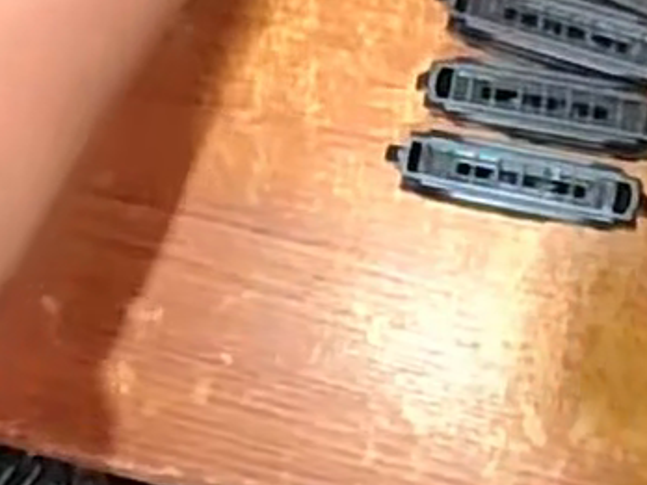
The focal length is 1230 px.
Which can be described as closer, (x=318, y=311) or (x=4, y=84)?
(x=4, y=84)

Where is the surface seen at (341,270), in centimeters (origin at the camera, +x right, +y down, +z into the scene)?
(0.6, 0.9, 41.5)

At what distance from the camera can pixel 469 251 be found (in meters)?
0.410

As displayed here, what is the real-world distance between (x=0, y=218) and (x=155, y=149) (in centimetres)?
13.1

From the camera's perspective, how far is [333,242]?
417 millimetres

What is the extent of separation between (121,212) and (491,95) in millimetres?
135

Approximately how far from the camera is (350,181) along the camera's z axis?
16.40 inches

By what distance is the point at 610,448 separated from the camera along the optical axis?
0.397m

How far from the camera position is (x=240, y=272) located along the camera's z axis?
0.421 meters

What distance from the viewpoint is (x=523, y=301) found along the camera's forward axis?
40.5 centimetres

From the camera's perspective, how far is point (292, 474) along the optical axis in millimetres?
409

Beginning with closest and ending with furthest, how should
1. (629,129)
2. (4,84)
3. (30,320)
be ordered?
1. (4,84)
2. (629,129)
3. (30,320)

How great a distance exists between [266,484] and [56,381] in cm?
8.1

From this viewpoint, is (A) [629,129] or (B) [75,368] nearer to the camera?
(A) [629,129]

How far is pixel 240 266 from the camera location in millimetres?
421

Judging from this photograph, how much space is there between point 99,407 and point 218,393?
0.144 feet

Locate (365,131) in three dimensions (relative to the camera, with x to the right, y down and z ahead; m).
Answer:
(0.014, -0.038, 0.416)

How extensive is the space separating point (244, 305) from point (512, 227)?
0.308 feet

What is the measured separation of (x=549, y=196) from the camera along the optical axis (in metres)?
0.390

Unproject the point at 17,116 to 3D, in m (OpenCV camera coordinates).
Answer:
(-0.074, -0.031, 0.304)

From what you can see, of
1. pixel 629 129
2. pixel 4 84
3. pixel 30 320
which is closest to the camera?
pixel 4 84

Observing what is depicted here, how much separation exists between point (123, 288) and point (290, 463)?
0.085 meters

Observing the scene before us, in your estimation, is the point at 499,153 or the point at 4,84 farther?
the point at 499,153
